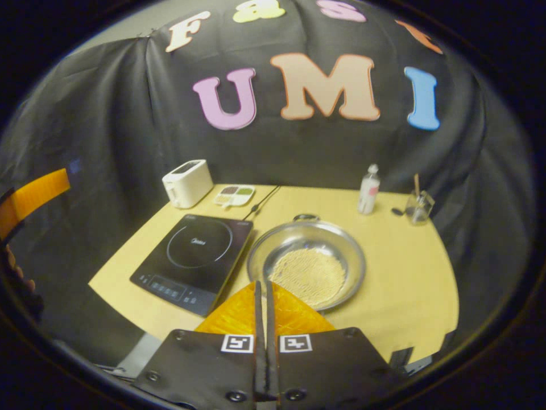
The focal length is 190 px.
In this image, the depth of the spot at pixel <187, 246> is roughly 42.5cm.
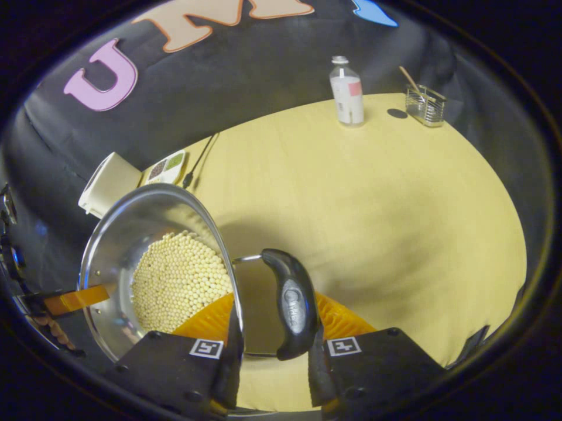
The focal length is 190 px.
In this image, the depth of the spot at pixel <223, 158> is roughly 42.4cm.
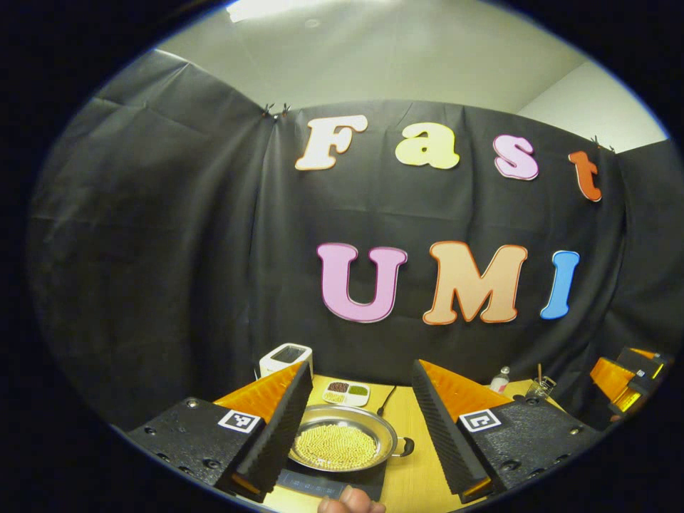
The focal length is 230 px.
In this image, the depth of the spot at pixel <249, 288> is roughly 85.6cm.
